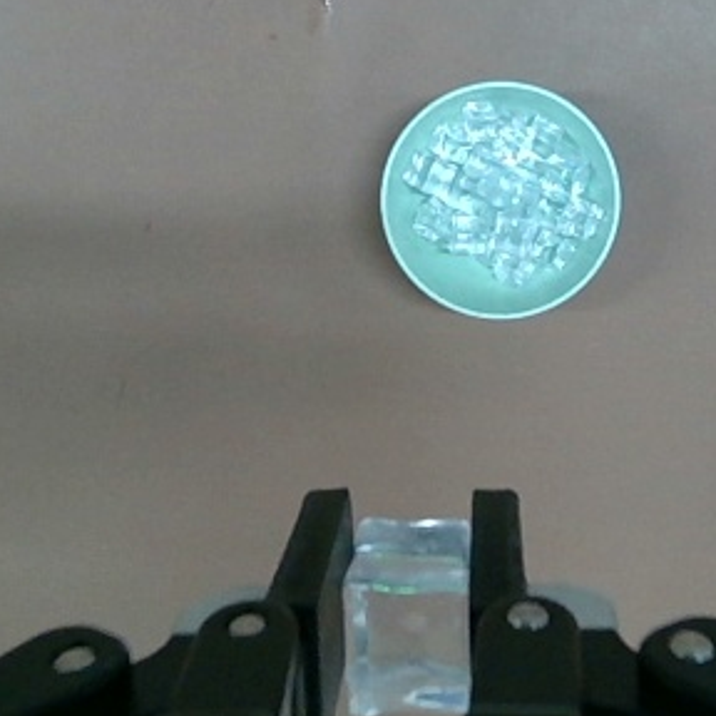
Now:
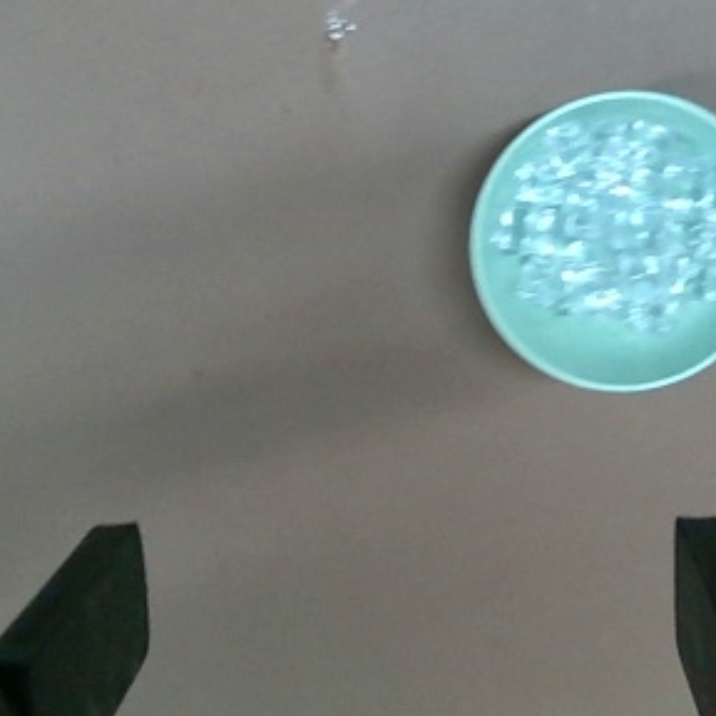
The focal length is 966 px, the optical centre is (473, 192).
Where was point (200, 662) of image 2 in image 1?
[82, 460]
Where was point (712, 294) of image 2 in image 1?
[560, 263]
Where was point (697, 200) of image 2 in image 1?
[568, 188]
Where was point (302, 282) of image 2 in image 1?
[249, 173]
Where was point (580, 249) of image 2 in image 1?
[469, 202]
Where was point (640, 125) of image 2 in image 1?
[540, 119]
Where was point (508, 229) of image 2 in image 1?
[417, 172]
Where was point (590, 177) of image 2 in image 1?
[490, 147]
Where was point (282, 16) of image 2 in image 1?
out of view
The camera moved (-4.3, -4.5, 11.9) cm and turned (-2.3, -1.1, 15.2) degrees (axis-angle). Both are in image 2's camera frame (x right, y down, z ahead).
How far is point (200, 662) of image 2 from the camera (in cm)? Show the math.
Match in image 1: (82, 460)
Lens distortion: small
With the camera's turn undone = (82, 460) rotated by (2.3, 1.1, -15.2) degrees = (185, 506)
Disparity in y = 506 - 662 = -156 px
Pixels from centre = 506 - 192 = 314 px
Depth = (focal length × move down - pixels from centre × move ahead) / disparity = (966 × (-4.5) - 314 × 11.9) / (-156) = (-4347 - 3736.6) / (-156) = -8083.6 / (-156) = 51.8 cm
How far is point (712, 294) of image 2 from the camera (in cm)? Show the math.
Match in image 1: (560, 263)
Lens distortion: small
With the camera's turn undone = (560, 263) rotated by (2.3, 1.1, -15.2) degrees = (589, 197)
Disparity in x = 589 - 712 = -123 px
Pixels from centre = 589 - 473 = 116 px
Depth = (focal length × move right - pixels from centre × move ahead) / disparity = (966 × (-4.3) - 116 × 11.9) / (-123) = (-4153.8 - 1380.4) / (-123) = -5534.2 / (-123) = 45.0 cm
